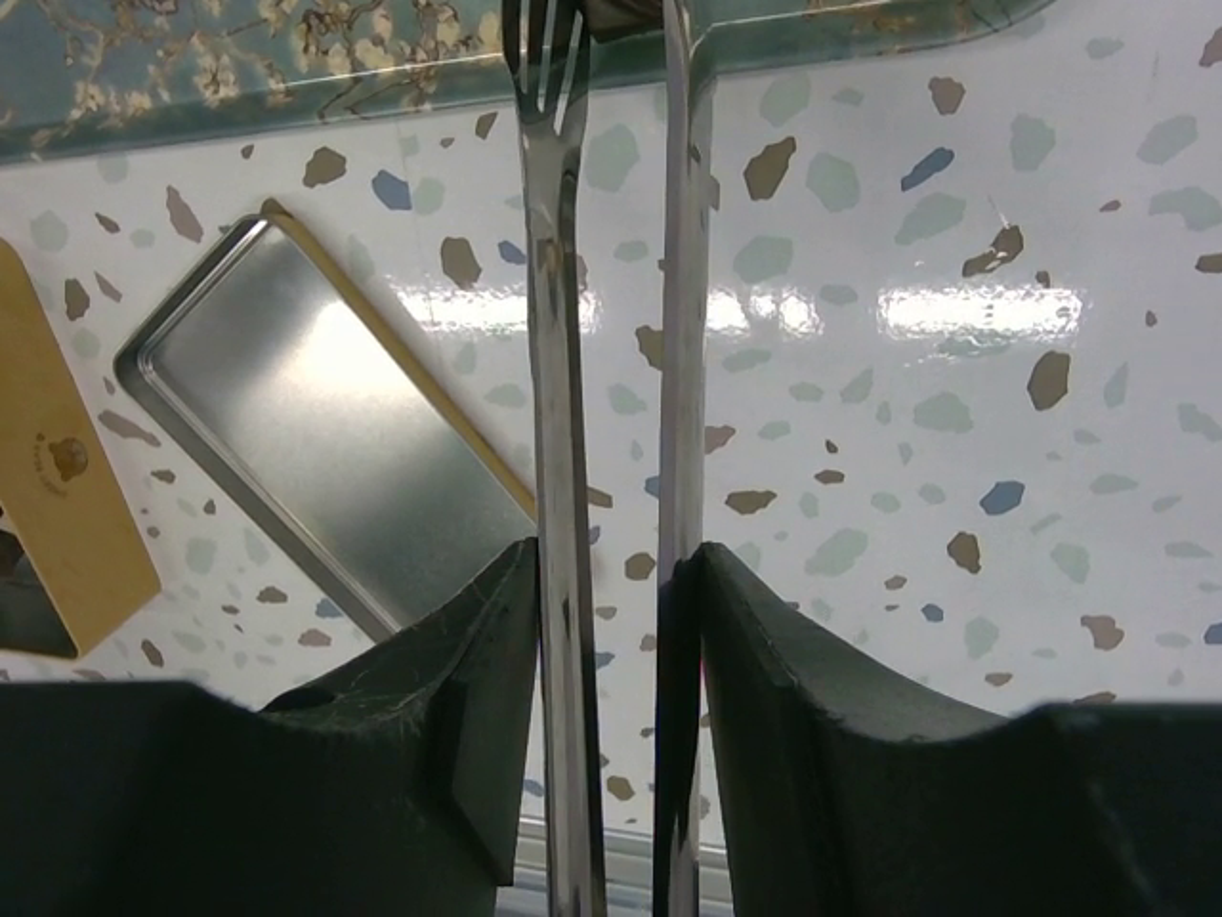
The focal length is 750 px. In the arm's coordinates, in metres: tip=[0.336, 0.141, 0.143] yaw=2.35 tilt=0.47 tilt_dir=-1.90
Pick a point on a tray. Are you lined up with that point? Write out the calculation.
Tray: pixel (802, 35)
Spot straight below the gripper: (619, 560)
Error right in the image ≈ 0.023 m
Error up in the image ≈ 0.099 m
Image right, in the arm's axes = (cos(yaw), sin(yaw)) = (cos(2.35), sin(2.35)) = (-0.703, 0.711)
Image up, in the arm's axes = (-sin(yaw), cos(yaw)) = (-0.711, -0.703)
Move = error right * image right + error up * image up = 0.023 * (-0.703, 0.711) + 0.099 * (-0.711, -0.703) = (-0.087, -0.053) m
Target = tip + move = (0.336, 0.141) + (-0.087, -0.053) = (0.249, 0.088) m
Length of the move = sqrt((-0.087)^2 + (-0.053)^2) = 0.102 m
Lined up (within 0.02 m)? 0.102 >= 0.02, so no
